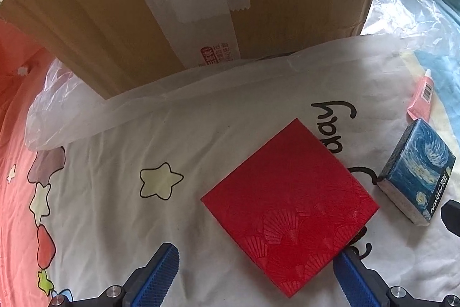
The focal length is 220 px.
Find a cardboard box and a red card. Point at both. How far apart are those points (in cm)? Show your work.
Cardboard box: at (125, 25), depth ~ 8.5 cm
Red card: at (290, 206), depth ~ 10.2 cm
Gap across the image ~ 13.8 cm
Depth gap = 10.2 - 8.5 = 1.7 cm
Straight-line distance = sqrt(gap across the image**2 + depth gap**2) = sqrt(13.8**2 + 1.7**2) = 13.9 cm
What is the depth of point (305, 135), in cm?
11.1
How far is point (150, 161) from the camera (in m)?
0.147
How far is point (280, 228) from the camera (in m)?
0.100
